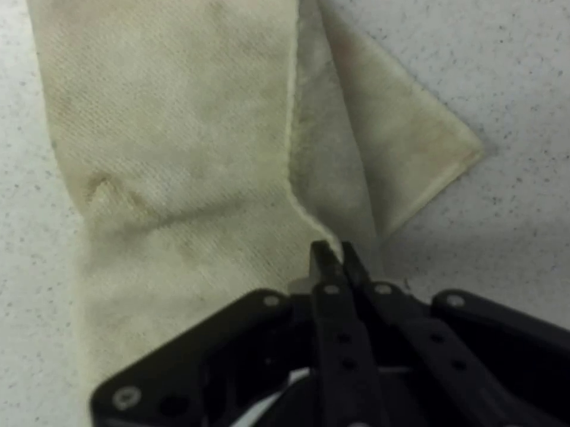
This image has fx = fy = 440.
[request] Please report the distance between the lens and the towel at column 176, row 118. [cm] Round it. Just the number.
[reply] 19
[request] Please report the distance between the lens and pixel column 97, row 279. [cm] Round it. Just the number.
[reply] 21
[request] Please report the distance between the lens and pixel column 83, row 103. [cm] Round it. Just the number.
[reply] 18
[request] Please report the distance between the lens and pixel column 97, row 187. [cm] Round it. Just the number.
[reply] 19
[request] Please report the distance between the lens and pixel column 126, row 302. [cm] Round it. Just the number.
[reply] 21
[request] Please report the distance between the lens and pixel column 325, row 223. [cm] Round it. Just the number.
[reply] 20
